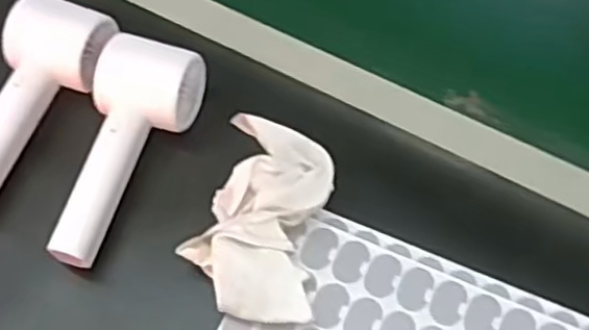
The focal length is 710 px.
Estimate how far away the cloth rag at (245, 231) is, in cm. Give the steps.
Opposite edges: (269, 119), (236, 317)
Physical size ≈ 12.7 cm
Apparent size = √((269 - 236)² + (317 - 119)²) = 201 px
Distance = focal length × physical size / apparent size = 710 × 12.7 / 201 = 44.9 cm
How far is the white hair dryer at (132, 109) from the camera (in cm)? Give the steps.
Opposite edges: (151, 39), (87, 268)
Physical size ≈ 15.7 cm
Apparent size = √((151 - 87)² + (268 - 39)²) = 238 px
Distance = focal length × physical size / apparent size = 710 × 15.7 / 238 = 46.8 cm
